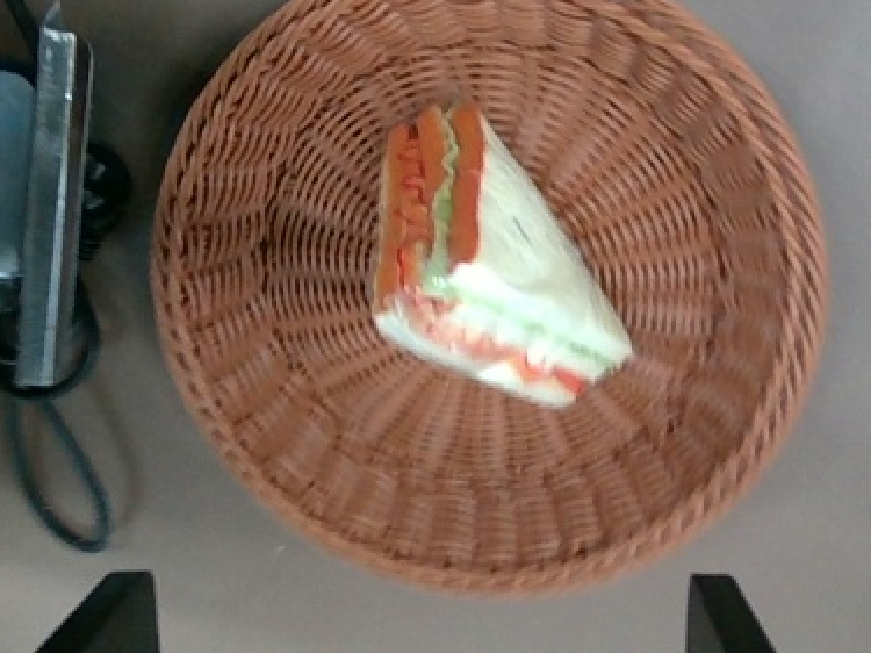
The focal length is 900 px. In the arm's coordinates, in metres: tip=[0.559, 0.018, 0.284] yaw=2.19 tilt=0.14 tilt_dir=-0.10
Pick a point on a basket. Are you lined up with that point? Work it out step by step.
Basket: at (723, 194)
Spot straight below the gripper: (502, 318)
Error right in the picture ≈ 0.091 m
Error up in the picture ≈ 0.031 m
Picture right, in the arm's axes = (cos(yaw), sin(yaw)) = (cos(2.19), sin(2.19)) = (-0.580, 0.814)
Picture up, in the arm's axes = (-sin(yaw), cos(yaw)) = (-0.814, -0.580)
Move = error right × picture right + error up × picture up = 0.091 × (-0.580, 0.814) + 0.031 × (-0.814, -0.580) = (-0.078, 0.056) m
New position = tip + move = (0.559, 0.018) + (-0.078, 0.056) = (0.481, 0.074) m
Length of the move = √((-0.078)² + 0.056²) = 0.096 m
Lined up (within 0.02 m)? 0.096 ≥ 0.02, so no
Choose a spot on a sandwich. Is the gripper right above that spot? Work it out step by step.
Sandwich: at (488, 266)
Spot straight below the gripper: (502, 318)
Error right in the picture ≈ -0.004 m
Error up in the picture ≈ 0.022 m
Picture right, in the arm's axes = (cos(yaw), sin(yaw)) = (cos(2.19), sin(2.19)) = (-0.580, 0.814)
Picture up, in the arm's axes = (-sin(yaw), cos(yaw)) = (-0.814, -0.580)
Move = error right × picture right + error up × picture up = -0.004 × (-0.580, 0.814) + 0.022 × (-0.814, -0.580) = (-0.016, -0.016) m
New position = tip + move = (0.559, 0.018) + (-0.016, -0.016) = (0.543, 0.002) m
Length of the move = √((-0.016)² + (-0.016)²) = 0.023 m
Lined up (within 0.02 m)? 0.023 ≥ 0.02, so no
